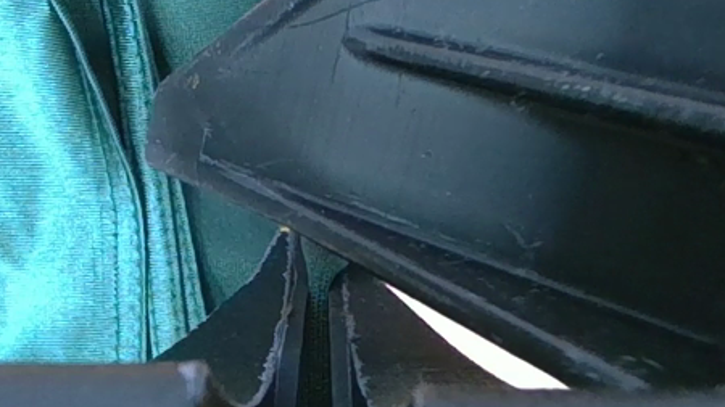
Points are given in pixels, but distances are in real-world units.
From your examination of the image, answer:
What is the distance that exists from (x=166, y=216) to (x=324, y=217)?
6.8 centimetres

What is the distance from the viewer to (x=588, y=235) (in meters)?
0.07

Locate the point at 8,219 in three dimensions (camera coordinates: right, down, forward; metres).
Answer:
(-0.073, 0.003, 0.140)

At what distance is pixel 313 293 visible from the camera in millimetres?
106

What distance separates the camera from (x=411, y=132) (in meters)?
0.08

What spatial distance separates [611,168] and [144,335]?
0.11 meters

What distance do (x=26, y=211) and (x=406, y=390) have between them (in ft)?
0.34

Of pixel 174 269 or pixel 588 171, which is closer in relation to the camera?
pixel 588 171

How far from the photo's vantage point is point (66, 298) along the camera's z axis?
0.14 meters

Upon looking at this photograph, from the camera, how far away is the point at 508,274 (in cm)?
7.7

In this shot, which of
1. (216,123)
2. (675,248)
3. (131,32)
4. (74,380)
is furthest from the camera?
(131,32)

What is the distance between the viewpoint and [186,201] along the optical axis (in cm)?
14.7

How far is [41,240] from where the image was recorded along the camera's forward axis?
0.467 feet

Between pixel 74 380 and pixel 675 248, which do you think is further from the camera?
pixel 675 248

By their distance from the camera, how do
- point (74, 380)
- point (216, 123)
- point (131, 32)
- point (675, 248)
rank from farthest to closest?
point (131, 32) > point (216, 123) > point (675, 248) > point (74, 380)

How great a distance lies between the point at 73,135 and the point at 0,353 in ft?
0.16

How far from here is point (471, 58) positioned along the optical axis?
7.6 cm

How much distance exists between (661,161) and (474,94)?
0.066 ft

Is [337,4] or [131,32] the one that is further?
[131,32]

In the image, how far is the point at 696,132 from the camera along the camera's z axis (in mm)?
68

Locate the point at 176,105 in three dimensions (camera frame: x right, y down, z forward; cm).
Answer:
(-2.6, -1.4, 9.6)

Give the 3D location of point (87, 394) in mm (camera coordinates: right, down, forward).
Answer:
(-13, 9, 33)

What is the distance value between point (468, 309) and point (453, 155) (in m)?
0.02
